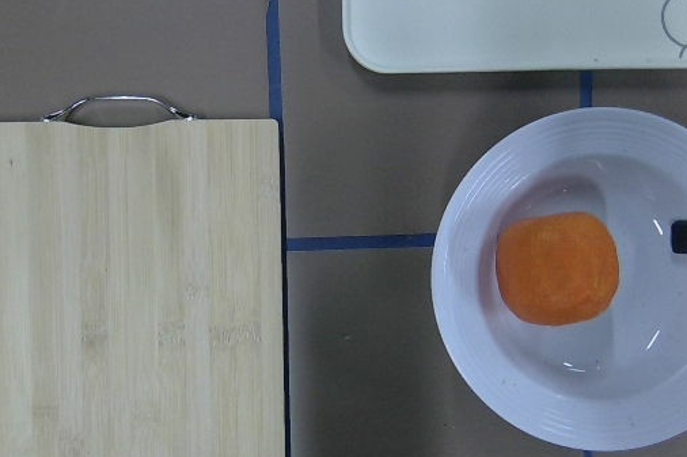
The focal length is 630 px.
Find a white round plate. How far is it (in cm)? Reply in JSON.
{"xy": [630, 377], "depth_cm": 49.3}
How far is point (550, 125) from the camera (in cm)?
44.6
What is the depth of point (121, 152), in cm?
46.6
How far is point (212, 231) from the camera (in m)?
0.470
